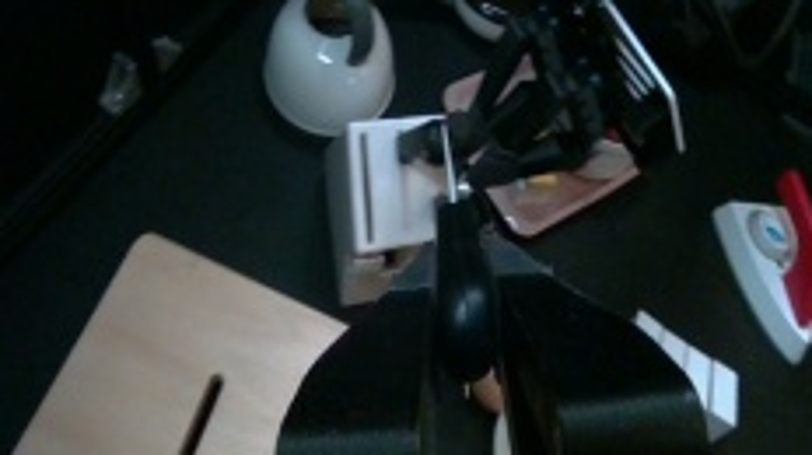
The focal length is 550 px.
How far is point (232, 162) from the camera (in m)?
0.48
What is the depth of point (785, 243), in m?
0.51
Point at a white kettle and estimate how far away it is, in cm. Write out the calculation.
Position in the image: (327, 61)
Endpoints: (279, 17), (390, 48)
Apparent span = √((390 - 279)² + (48 - 17)²) = 115 px
Actual span ≈ 10.1 cm
Depth = focal length · actual span / apparent span = 550 · 10.1 / 115 = 48.3 cm
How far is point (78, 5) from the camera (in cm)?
39.7
